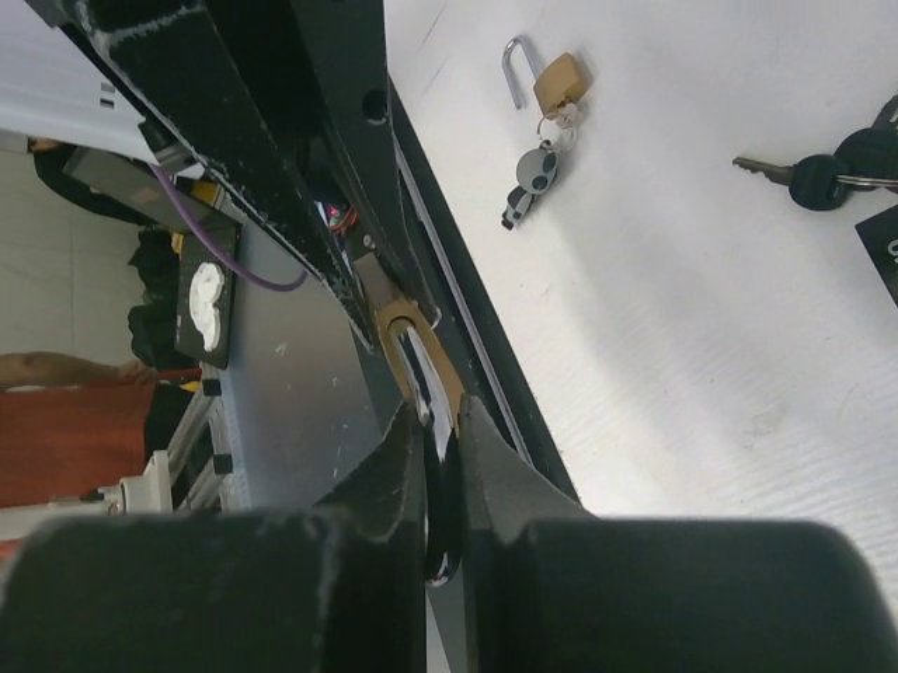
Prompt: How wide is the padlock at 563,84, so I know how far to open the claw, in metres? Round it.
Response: Around 0.03 m across.

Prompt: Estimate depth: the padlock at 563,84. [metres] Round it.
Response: Somewhere near 0.32 m.

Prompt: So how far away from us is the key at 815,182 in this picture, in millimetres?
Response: The key at 815,182 sits about 221 mm away.

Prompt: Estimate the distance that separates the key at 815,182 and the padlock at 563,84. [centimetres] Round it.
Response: My estimate is 16 cm.

